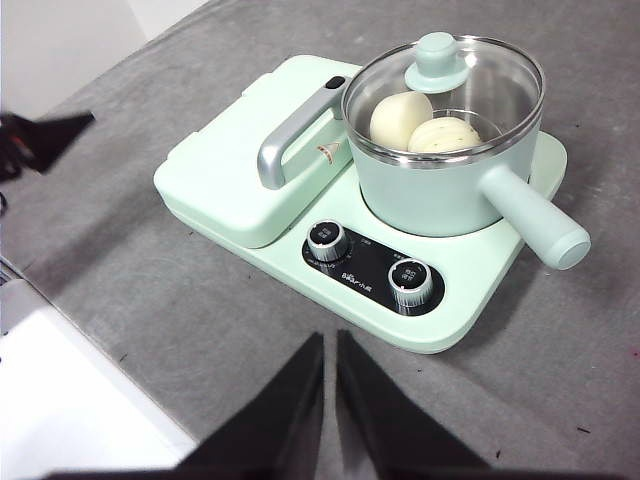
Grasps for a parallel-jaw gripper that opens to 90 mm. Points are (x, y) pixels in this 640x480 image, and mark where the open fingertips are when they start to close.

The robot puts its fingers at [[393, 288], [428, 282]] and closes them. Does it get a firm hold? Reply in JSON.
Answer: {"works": false, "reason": "too_narrow"}

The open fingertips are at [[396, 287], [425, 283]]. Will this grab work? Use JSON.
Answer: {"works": false, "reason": "too_narrow"}

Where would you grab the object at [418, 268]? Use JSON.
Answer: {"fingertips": [[376, 289], [447, 282]]}

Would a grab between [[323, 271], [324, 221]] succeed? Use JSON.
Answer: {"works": true}

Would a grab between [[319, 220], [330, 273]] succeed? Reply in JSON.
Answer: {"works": true}

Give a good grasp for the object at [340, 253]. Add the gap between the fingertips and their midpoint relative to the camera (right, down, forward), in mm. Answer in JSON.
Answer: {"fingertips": [[296, 231], [363, 260]], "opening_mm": 74, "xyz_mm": [0, 6, 398]}

